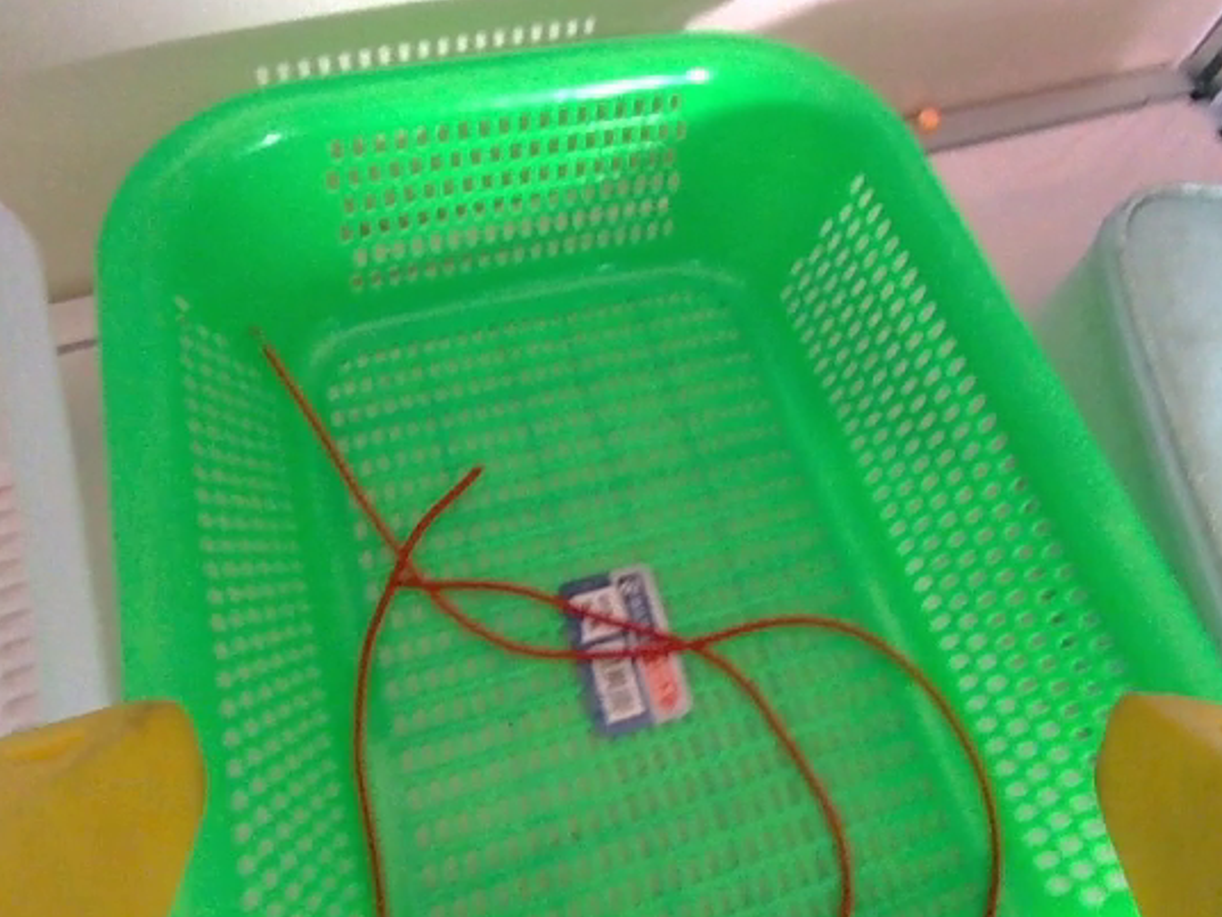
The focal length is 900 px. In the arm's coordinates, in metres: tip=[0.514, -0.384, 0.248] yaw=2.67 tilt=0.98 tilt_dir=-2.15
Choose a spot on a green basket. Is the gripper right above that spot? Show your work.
Green basket: pixel (664, 281)
Spot straight below the gripper: (546, 865)
Error right in the image ≈ 0.041 m
Error up in the image ≈ 0.225 m
Image right, in the arm's axes = (cos(yaw), sin(yaw)) = (cos(2.67), sin(2.67)) = (-0.891, 0.454)
Image up, in the arm's axes = (-sin(yaw), cos(yaw)) = (-0.454, -0.891)
Move = error right * image right + error up * image up = 0.041 * (-0.891, 0.454) + 0.225 * (-0.454, -0.891) = (-0.139, -0.182) m
Target = tip + move = (0.514, -0.384) + (-0.139, -0.182) = (0.375, -0.566) m
Distance to move = sqrt((-0.139)^2 + (-0.182)^2) = 0.229 m
Lined up (within 0.02 m)? 0.229 >= 0.02, so no
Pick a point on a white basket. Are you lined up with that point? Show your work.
White basket: pixel (1, 619)
Spot straight below the gripper: (546, 865)
Error right in the image ≈ -0.181 m
Error up in the image ≈ 0.071 m
Image right, in the arm's axes = (cos(yaw), sin(yaw)) = (cos(2.67), sin(2.67)) = (-0.891, 0.454)
Image up, in the arm's axes = (-sin(yaw), cos(yaw)) = (-0.454, -0.891)
Move = error right * image right + error up * image up = -0.181 * (-0.891, 0.454) + 0.071 * (-0.454, -0.891) = (0.129, -0.145) m
Target = tip + move = (0.514, -0.384) + (0.129, -0.145) = (0.643, -0.529) m
Distance to move = sqrt(0.129^2 + (-0.145)^2) = 0.194 m
Lined up (within 0.02 m)? 0.194 >= 0.02, so no
